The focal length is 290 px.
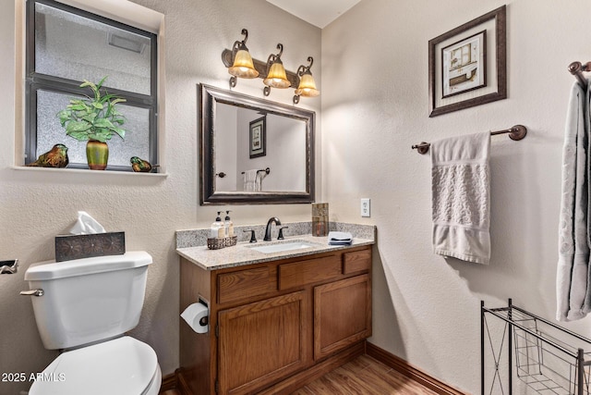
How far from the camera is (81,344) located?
1314mm

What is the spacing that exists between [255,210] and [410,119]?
48.2 inches

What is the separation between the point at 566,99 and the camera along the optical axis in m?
1.25

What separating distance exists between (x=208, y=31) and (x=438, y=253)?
1.98 meters

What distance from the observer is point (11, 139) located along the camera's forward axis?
1351 millimetres

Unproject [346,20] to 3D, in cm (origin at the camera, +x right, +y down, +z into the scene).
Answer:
(41, -140, 230)

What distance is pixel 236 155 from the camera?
2.04m

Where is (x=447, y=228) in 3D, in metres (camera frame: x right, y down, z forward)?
(0.83, 0.17, 1.59)

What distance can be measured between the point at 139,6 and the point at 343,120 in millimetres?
1516

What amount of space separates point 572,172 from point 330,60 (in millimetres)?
1895

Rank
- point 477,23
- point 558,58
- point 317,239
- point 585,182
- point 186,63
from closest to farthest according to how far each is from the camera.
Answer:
point 585,182, point 558,58, point 477,23, point 186,63, point 317,239

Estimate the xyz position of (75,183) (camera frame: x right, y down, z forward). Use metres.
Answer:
(-1.13, -0.07, 1.49)

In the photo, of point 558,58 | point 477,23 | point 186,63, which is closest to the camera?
point 558,58

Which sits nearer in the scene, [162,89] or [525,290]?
[525,290]

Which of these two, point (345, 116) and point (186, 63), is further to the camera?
point (345, 116)

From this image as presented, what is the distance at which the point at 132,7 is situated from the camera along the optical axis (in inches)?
66.1

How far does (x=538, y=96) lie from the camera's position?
133cm

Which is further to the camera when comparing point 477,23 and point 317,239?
point 317,239

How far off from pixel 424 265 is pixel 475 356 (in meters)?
0.52

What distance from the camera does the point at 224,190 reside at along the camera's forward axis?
197cm

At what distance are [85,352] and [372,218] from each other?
69.6 inches

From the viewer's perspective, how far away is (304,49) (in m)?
2.41

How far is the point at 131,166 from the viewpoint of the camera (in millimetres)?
1749
